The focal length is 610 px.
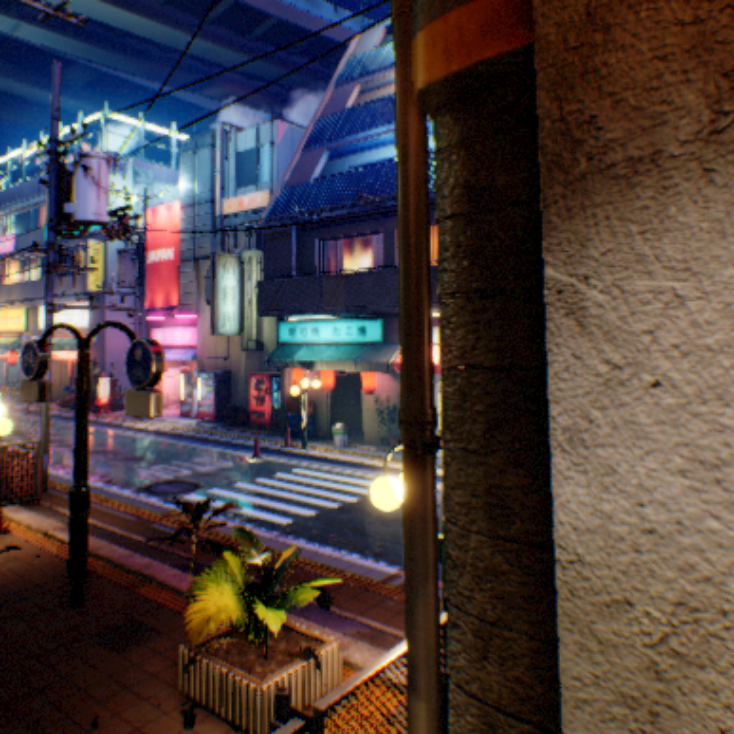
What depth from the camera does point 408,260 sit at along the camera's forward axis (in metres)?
3.73

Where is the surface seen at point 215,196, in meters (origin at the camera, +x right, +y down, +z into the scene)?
(-6.79, -7.69, 25.72)

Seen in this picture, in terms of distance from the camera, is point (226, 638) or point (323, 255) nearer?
point (226, 638)

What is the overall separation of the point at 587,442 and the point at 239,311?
2334 cm

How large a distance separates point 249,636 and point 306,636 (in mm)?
574

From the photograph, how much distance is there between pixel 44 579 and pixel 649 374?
8.32 m

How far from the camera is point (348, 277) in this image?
18.5 m

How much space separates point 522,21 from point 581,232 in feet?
3.93

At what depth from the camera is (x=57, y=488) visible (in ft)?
44.5

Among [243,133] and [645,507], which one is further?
[243,133]

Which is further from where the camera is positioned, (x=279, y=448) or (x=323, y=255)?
(x=323, y=255)

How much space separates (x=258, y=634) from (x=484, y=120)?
4889mm

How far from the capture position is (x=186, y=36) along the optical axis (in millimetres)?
35717

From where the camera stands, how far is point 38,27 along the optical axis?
33.4 meters

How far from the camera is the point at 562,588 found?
103 inches

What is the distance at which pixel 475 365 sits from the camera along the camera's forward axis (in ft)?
10.5

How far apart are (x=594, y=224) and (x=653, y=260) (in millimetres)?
249

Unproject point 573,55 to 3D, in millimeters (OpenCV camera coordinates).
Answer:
(829, -1269, 2433)

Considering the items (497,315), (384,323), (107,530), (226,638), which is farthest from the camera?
(384,323)

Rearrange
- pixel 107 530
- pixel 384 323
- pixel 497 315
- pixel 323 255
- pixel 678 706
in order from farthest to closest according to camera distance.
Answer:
pixel 323 255
pixel 384 323
pixel 107 530
pixel 497 315
pixel 678 706

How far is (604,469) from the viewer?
8.18 feet

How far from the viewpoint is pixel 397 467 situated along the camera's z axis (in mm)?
16888

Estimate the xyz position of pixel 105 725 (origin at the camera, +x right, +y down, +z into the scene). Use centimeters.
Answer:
(-221, 294, 525)
